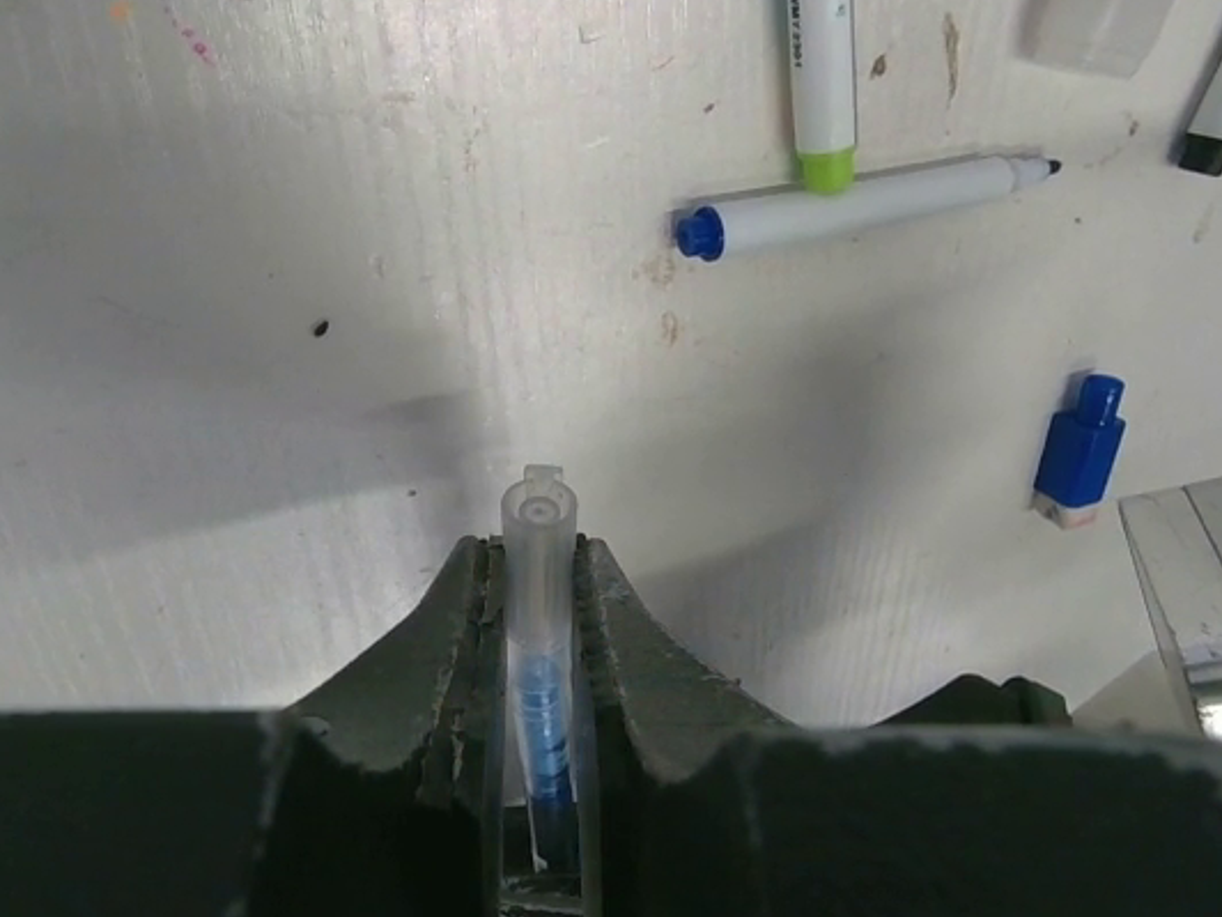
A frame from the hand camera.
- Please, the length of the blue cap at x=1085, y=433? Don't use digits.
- Three centimetres
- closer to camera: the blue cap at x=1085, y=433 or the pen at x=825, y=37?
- The pen
